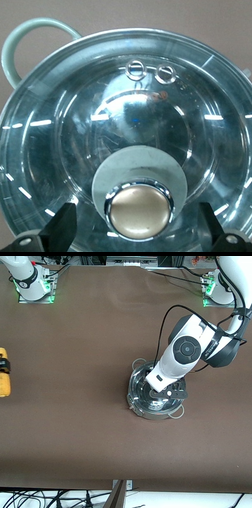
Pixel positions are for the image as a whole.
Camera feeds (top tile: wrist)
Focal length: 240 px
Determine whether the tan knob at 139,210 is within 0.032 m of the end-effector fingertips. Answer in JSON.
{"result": true}
